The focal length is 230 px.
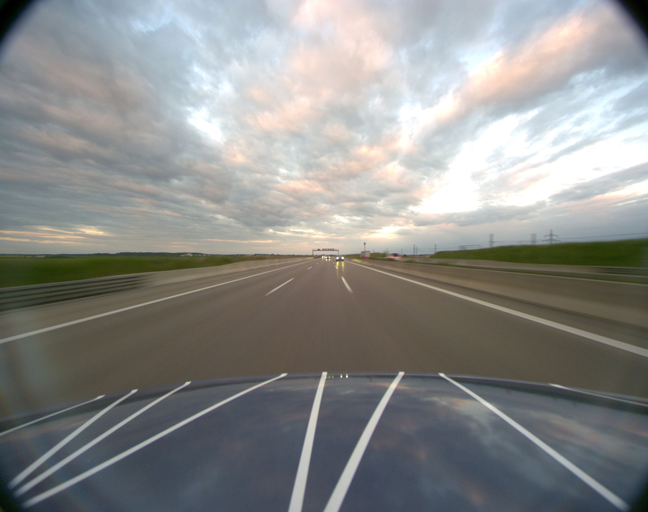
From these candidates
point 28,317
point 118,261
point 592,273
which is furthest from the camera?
point 592,273

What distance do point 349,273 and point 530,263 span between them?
27826 mm

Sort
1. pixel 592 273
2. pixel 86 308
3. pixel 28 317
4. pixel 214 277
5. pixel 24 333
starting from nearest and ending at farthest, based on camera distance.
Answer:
pixel 24 333 < pixel 28 317 < pixel 86 308 < pixel 214 277 < pixel 592 273

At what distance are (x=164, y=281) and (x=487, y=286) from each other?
16.7m

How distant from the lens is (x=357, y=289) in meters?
11.1

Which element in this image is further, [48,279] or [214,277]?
[214,277]

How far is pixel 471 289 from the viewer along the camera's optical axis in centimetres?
906

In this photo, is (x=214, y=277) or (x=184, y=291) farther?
(x=214, y=277)

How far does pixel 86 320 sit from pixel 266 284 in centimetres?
798

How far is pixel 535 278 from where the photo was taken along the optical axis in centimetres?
751

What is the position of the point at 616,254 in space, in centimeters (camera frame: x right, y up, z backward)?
(2893, 35, -2258)

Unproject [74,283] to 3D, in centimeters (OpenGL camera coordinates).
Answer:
(-1198, -121, -1088)

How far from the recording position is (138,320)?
6.44 m

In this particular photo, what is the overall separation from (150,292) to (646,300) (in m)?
16.8

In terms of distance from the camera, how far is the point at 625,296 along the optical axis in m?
4.48

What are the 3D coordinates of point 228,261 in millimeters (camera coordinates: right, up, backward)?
(-12482, -411, -29443)

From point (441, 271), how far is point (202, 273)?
17.0 m

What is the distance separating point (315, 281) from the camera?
14.7 m

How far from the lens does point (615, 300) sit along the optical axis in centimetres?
459

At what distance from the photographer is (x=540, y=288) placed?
625cm

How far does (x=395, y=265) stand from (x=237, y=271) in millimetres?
16242

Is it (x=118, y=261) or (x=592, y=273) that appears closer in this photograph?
(x=118, y=261)

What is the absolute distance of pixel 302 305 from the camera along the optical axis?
25.4 feet
